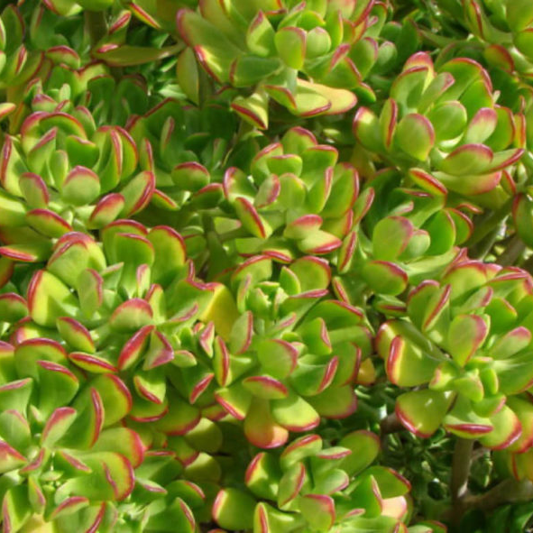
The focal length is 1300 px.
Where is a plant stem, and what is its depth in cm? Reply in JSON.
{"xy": [460, 474], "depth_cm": 79.5}
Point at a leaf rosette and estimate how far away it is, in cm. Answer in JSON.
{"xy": [447, 128], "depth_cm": 73.4}
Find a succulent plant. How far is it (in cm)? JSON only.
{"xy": [289, 351], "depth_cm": 65.8}
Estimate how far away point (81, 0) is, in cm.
75.8
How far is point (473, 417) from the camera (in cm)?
67.3
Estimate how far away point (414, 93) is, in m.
0.741
